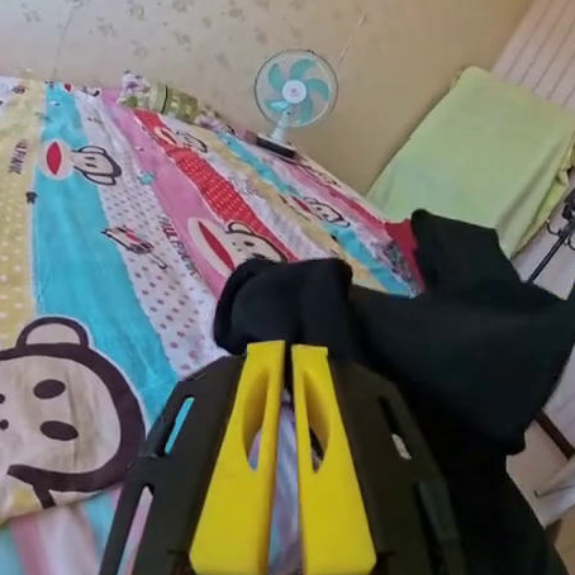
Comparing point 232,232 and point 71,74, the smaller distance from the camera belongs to point 232,232.
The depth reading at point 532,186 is 6 feet.
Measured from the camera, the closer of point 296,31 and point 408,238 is point 408,238.
